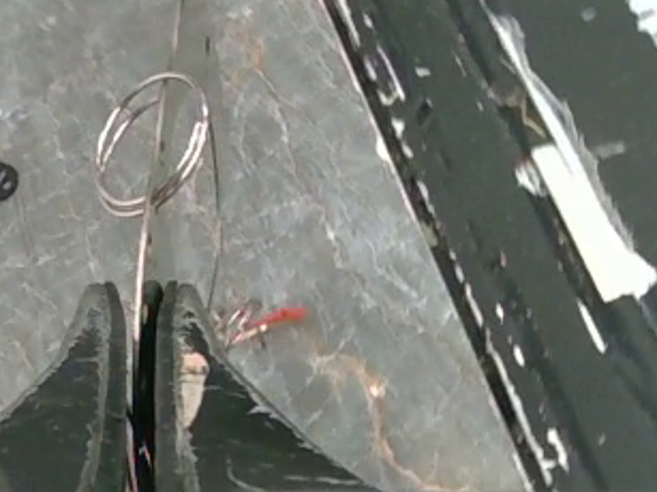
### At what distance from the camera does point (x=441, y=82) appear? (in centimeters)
43.5 centimeters

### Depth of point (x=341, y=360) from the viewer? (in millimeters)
414 millimeters

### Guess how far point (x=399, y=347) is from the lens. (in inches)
16.1 inches

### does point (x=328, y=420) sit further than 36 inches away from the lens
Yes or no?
no

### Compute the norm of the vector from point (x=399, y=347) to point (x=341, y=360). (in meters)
0.026 meters

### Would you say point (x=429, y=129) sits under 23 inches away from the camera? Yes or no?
yes

